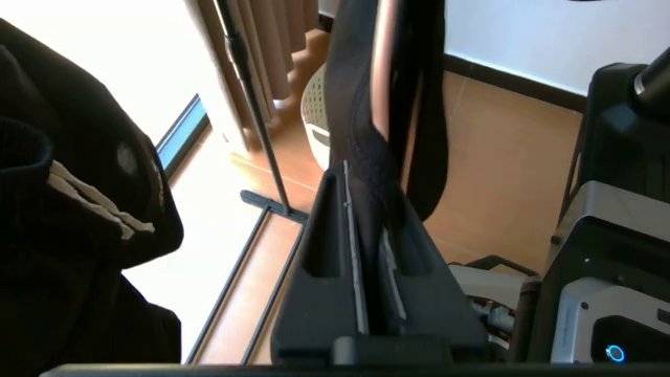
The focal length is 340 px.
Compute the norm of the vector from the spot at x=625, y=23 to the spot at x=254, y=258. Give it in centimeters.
approx. 159.1 centimeters

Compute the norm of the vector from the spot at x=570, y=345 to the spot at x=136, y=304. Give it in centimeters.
approx. 54.8 centimeters

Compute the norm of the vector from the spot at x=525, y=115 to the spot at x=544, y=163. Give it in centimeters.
approx. 25.6 centimeters

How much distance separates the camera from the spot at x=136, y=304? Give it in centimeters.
approx. 48.2 centimeters

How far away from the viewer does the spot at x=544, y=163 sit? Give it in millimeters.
approx. 1416 millimeters

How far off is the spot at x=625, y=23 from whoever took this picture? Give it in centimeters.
approx. 119.6 centimeters

